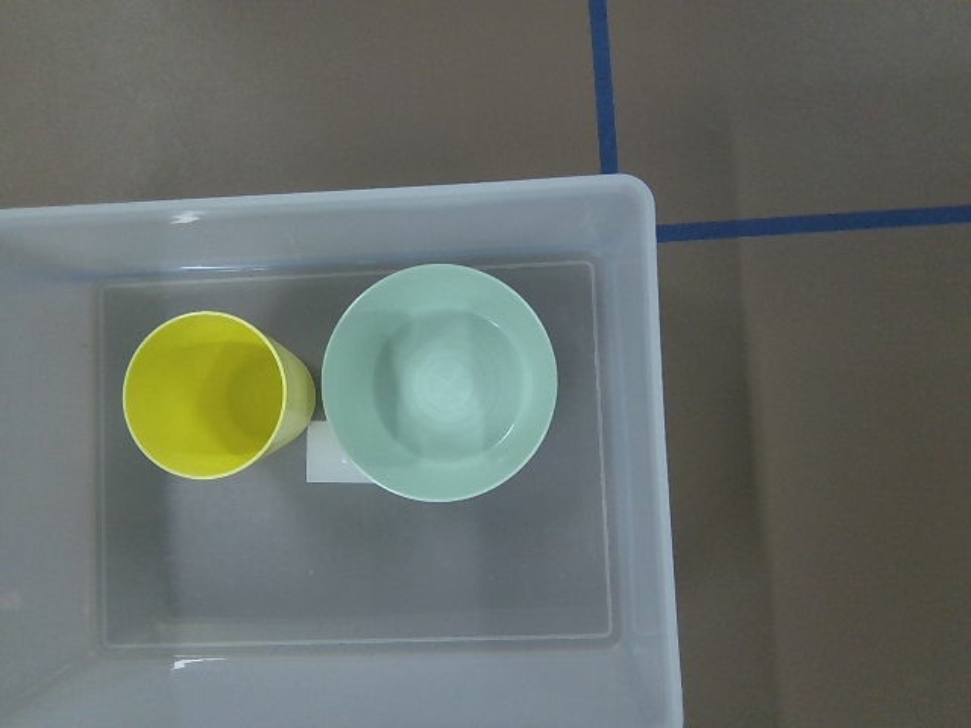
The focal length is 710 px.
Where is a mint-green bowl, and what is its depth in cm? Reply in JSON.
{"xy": [442, 401], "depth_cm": 40.0}
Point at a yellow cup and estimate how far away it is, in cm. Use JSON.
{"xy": [205, 395], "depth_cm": 38.1}
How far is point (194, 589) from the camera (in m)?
0.40
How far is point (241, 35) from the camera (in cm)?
42.2
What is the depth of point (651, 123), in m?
0.41
